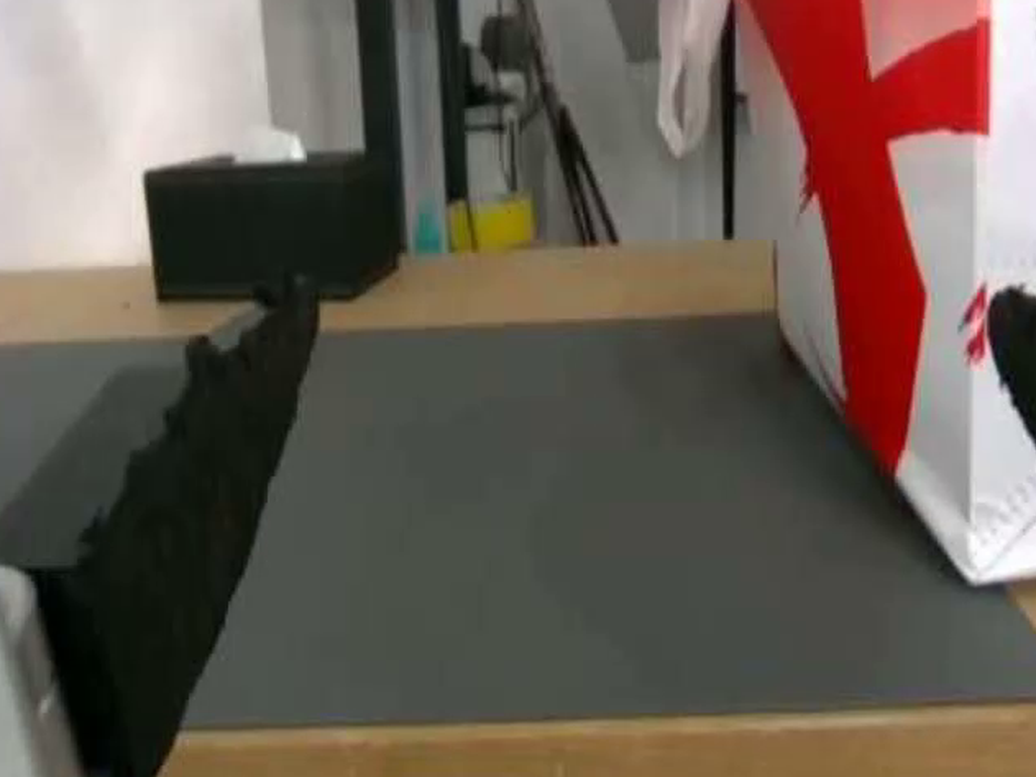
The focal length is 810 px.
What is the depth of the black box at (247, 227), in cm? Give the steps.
Actual size: about 22.2 cm
Opposite edges: (150, 228), (398, 226)
Size in pixels = sqrt((398 - 150)^2 + (228 - 226)^2) = 248 px
Distance from the camera = focal length * actual size / size in pixels = 810 * 22.2 / 248 = 72.5 cm
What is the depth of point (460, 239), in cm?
109.1
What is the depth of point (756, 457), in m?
0.413
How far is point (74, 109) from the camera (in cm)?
88.1
